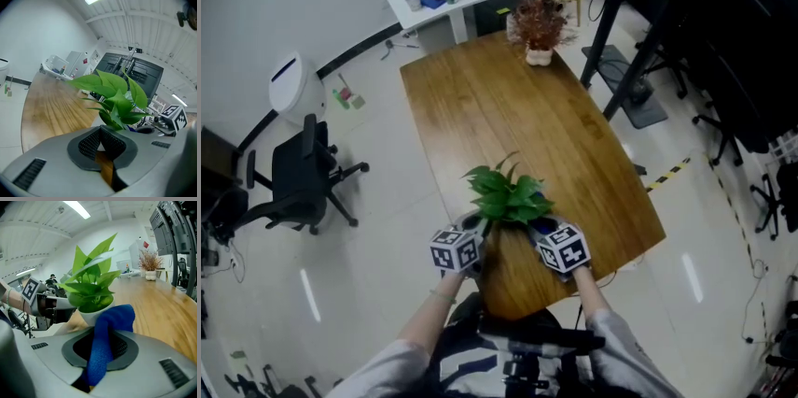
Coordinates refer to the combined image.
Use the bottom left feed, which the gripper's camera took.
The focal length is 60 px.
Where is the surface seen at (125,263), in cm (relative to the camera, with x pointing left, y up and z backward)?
(-50.1, 68.8, -91.6)

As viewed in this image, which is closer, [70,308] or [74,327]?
[70,308]

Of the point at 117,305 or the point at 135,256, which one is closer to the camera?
the point at 117,305

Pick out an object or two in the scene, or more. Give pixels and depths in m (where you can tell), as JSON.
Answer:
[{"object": "blue cloth", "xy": [113, 316], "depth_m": 0.099}, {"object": "flower pot", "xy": [89, 316]}]

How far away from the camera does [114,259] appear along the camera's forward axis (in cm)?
164.4

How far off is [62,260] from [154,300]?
320.1cm

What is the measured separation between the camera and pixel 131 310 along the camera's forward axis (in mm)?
108

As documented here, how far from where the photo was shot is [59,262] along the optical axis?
2.201 meters

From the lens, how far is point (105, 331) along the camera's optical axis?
0.272 feet

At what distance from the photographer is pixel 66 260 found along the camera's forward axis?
6.885ft

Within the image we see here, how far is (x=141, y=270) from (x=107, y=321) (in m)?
0.685

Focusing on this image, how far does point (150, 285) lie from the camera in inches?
11.76

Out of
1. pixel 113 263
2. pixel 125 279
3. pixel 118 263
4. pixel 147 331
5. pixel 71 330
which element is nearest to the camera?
pixel 147 331

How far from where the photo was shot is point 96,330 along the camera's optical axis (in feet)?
0.287

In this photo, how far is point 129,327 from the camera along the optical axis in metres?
0.104

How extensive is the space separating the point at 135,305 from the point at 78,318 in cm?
24.7

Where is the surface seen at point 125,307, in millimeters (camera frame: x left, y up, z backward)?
(-56, -16, -109)

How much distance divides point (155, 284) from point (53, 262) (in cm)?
379.9
